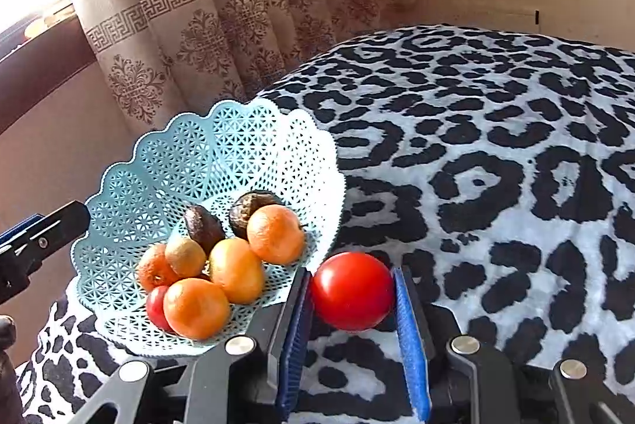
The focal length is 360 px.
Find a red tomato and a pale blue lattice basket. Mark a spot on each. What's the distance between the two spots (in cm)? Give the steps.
Red tomato: pixel (354, 289), depth ≈ 11.1 cm
Pale blue lattice basket: pixel (214, 157), depth ≈ 30.8 cm
Gap across the image ≈ 13.8 cm
Depth gap = 30.8 − 11.1 = 19.7 cm
Straight-line distance = √(gap across the image² + depth gap²) = √(13.8² + 19.7²) = 24.1 cm
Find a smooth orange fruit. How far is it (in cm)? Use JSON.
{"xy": [195, 305], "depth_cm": 17.9}
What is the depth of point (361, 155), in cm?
31.0
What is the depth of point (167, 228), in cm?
28.2
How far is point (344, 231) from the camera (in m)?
0.254
